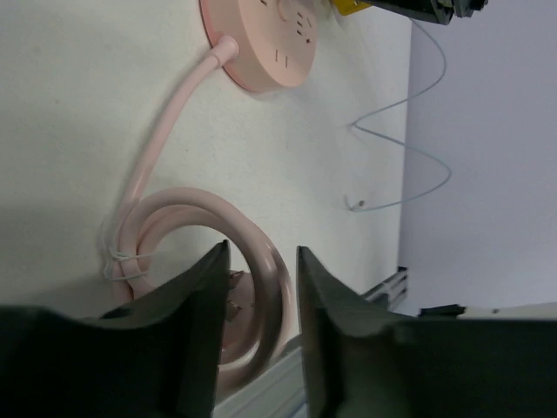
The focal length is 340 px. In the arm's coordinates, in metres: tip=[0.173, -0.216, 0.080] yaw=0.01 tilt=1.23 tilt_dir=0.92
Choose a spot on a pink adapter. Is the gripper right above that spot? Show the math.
Pink adapter: at (273, 32)
Spot straight below the gripper: (263, 251)
Error right in the image ~ 0.064 m
Error up in the image ~ 0.129 m
Image right, in the arm's axes = (cos(yaw), sin(yaw)) = (cos(0.01), sin(0.01)) = (1.000, 0.010)
Image up, in the arm's axes = (-sin(yaw), cos(yaw)) = (-0.010, 1.000)
Move = error right * image right + error up * image up = 0.064 * (1.000, 0.010) + 0.129 * (-0.010, 1.000) = (0.063, 0.130) m
New position = tip + move = (0.173, -0.216) + (0.063, 0.130) = (0.236, -0.086) m
Distance to move = sqrt(0.063**2 + 0.130**2) = 0.144 m
Lined up (within 0.02 m)? 0.144 >= 0.02, so no
